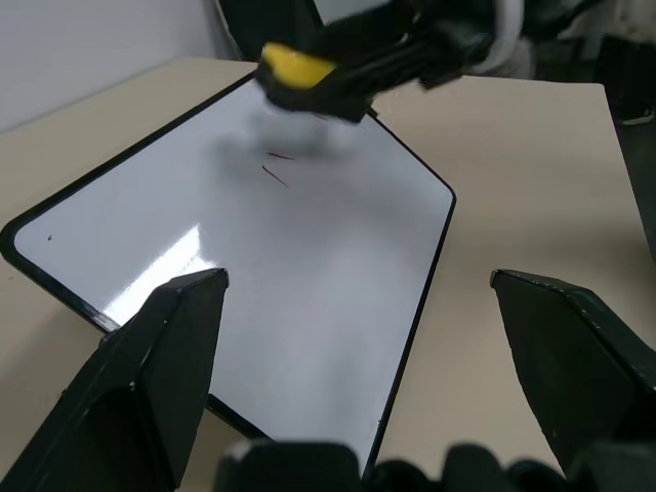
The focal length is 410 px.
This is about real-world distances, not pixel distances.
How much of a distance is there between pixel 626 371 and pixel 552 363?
17 mm

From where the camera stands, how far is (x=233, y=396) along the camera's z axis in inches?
7.27

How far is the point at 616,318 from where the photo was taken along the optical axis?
70mm

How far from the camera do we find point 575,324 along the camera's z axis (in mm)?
71

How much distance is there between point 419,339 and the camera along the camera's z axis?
268 millimetres

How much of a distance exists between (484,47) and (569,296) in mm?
183

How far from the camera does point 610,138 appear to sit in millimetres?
466

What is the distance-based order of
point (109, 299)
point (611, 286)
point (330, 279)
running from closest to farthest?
point (109, 299) → point (330, 279) → point (611, 286)

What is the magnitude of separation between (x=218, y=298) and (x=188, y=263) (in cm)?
11.4

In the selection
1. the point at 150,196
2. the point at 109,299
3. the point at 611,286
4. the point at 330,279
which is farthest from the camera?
the point at 611,286

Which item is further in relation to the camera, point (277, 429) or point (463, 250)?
point (463, 250)

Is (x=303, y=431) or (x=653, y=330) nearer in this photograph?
(x=303, y=431)

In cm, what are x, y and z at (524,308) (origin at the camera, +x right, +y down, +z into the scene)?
(4.4, 1.3, 8.9)

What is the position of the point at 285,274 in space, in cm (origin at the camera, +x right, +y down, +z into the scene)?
(-2.5, 1.4, 23.4)

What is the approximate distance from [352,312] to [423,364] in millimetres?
58

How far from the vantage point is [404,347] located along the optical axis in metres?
0.254

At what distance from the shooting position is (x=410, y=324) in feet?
0.876

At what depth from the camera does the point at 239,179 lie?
0.821ft

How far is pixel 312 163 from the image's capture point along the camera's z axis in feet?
0.961

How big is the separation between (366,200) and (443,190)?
0.104m

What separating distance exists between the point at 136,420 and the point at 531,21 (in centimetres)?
25.2

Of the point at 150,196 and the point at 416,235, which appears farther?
the point at 416,235

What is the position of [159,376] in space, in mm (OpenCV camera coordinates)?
(-27, 20, 64)
